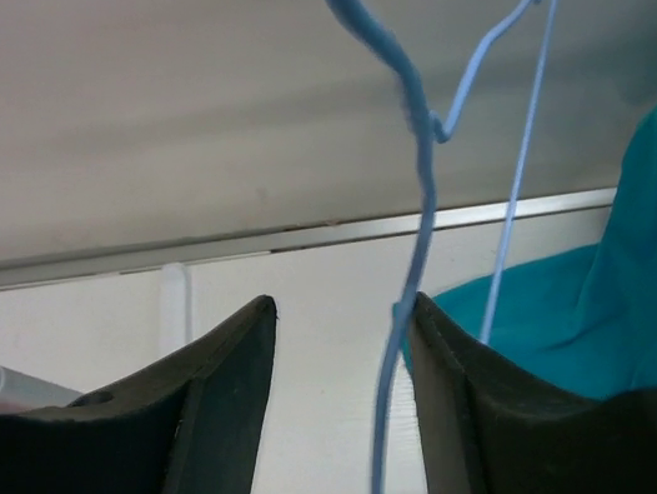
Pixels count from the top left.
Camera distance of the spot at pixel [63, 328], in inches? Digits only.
23.2
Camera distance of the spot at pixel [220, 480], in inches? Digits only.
3.7
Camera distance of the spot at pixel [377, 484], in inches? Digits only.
17.5
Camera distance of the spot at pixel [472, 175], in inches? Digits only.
21.8
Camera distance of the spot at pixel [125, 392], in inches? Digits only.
3.2
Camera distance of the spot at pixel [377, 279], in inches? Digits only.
21.4
